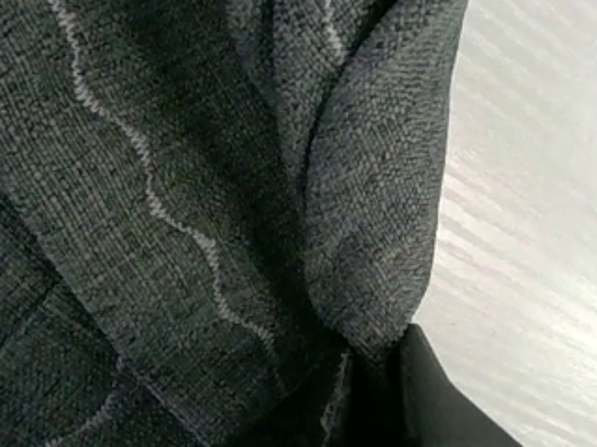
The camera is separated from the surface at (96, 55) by 129 millimeters.
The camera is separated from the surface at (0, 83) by 123 millimeters.
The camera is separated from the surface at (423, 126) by 117 millimeters.
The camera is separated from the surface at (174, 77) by 136 millimeters.
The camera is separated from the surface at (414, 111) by 113 millimeters.
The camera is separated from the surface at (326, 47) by 106 millimeters.
